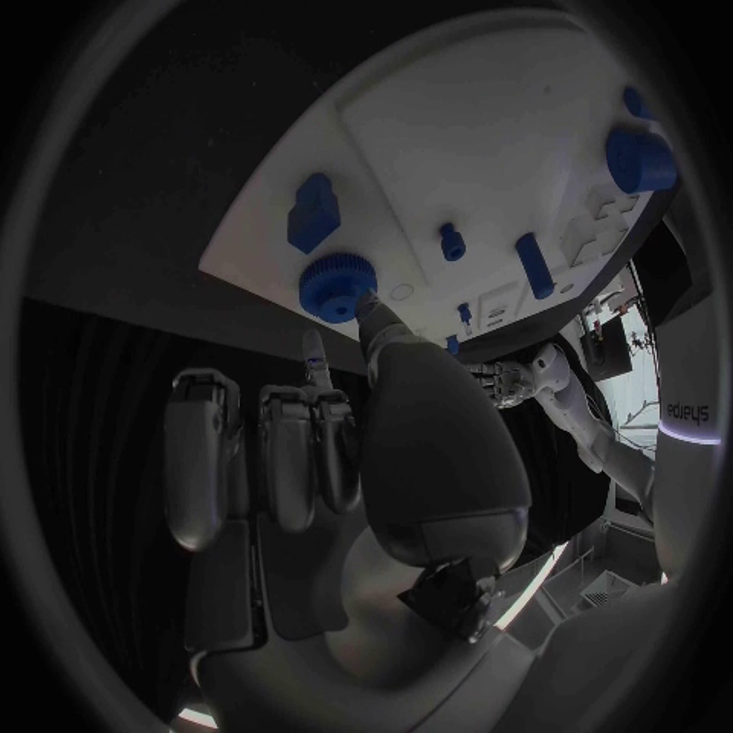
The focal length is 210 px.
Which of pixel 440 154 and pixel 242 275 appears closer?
pixel 440 154

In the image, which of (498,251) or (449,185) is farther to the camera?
(498,251)

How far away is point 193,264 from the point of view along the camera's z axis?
103 mm

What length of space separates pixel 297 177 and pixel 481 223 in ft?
0.338

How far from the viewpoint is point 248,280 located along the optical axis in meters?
0.126

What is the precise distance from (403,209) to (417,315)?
0.505 feet

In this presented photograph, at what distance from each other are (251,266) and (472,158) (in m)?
0.132

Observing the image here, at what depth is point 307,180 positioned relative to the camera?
0.254 ft

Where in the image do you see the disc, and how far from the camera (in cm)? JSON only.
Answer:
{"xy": [338, 284], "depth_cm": 13.3}

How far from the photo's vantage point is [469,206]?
0.288 ft

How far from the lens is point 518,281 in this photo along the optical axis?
0.623ft

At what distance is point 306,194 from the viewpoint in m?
0.076

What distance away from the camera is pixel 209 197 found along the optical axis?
0.241 ft

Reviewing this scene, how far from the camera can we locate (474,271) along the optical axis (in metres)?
0.143

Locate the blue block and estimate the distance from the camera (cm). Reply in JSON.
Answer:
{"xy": [313, 211], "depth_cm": 7.1}

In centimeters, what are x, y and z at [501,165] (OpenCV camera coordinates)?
(6.5, -7.5, 6.5)

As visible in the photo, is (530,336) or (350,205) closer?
(350,205)

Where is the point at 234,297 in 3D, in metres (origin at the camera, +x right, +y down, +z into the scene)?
(-0.104, -0.045, 0.145)
